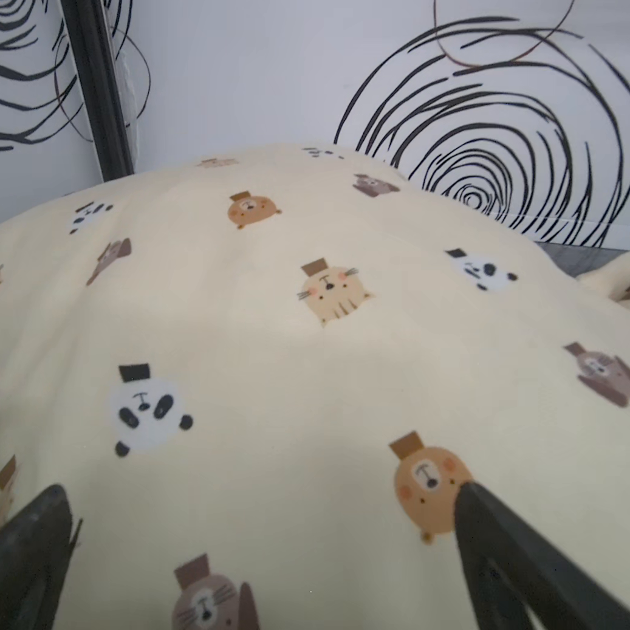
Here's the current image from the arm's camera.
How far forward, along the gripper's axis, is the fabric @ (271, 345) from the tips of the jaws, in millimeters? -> I'd say 63 millimeters.
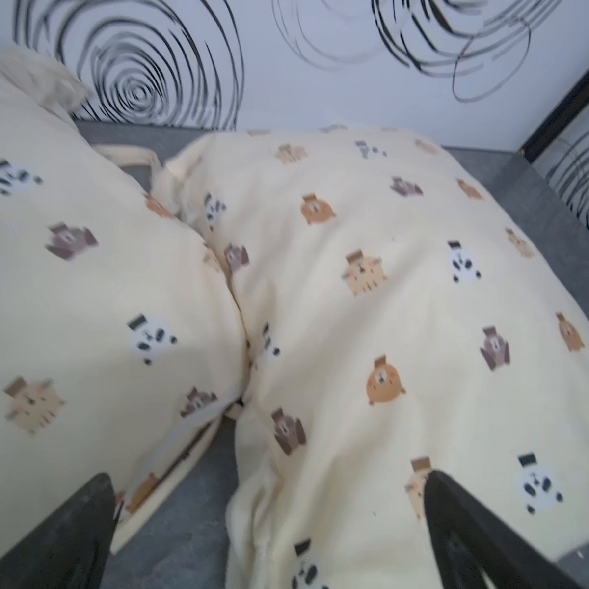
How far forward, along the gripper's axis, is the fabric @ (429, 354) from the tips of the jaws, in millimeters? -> I'd say 111 millimeters.
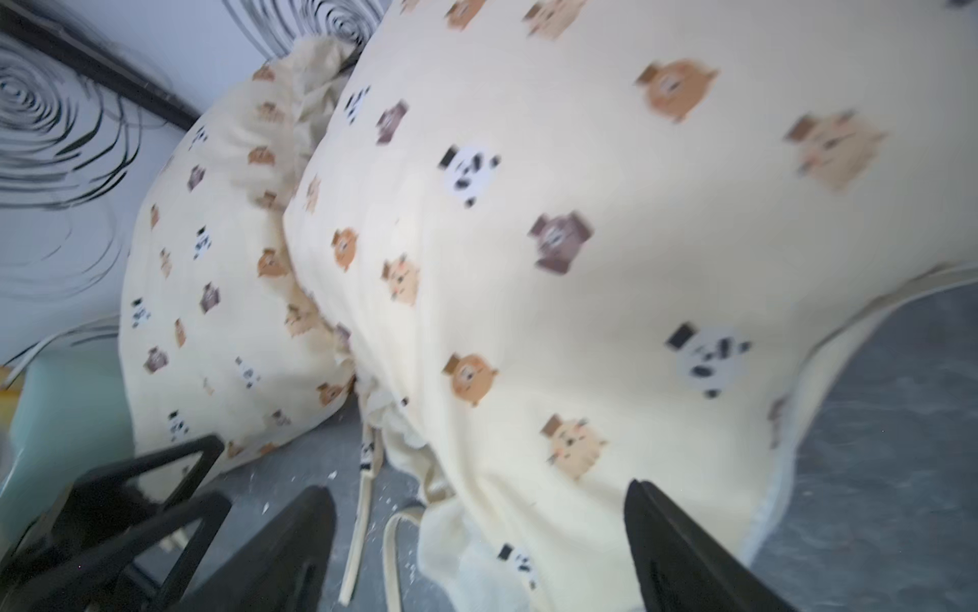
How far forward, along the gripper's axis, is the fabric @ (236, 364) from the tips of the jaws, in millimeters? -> I'd say 224 millimeters.
